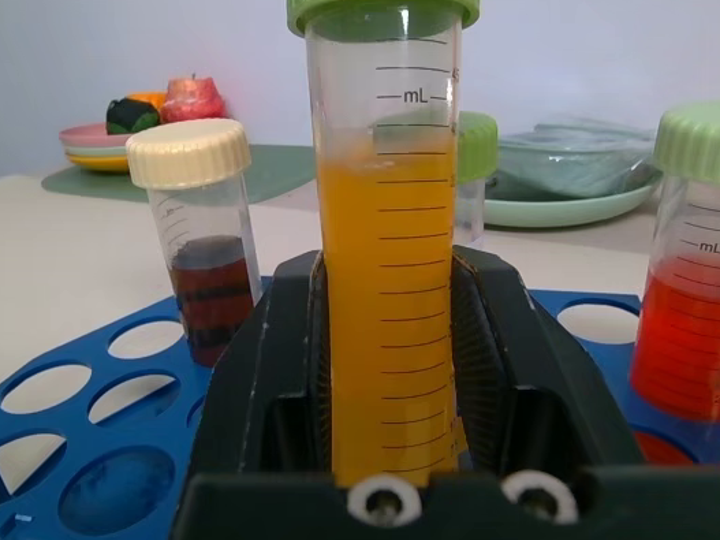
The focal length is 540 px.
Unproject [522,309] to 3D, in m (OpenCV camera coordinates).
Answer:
(0.023, 0.006, 0.079)

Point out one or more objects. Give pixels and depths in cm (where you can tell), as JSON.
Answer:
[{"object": "plates", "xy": [119, 141]}, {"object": "yellow-orange tube", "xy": [387, 279], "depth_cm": 9.3}]

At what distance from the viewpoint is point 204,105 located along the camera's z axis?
632 millimetres

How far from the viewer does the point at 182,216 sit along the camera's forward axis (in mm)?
152

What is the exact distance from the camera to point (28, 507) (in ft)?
0.38

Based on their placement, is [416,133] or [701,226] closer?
[416,133]

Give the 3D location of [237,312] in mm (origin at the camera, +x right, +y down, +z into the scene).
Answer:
(-38, 13, 166)

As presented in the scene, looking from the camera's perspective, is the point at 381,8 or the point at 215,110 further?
the point at 215,110

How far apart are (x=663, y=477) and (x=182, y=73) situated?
74.2cm

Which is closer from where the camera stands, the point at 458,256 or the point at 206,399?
the point at 206,399

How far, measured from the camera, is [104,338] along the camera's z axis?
190 millimetres

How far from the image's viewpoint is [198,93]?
633 millimetres

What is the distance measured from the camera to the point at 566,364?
6.8 centimetres

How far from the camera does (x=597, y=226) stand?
37.5 cm

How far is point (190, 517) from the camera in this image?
54 mm

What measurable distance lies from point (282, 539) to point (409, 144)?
0.06 m
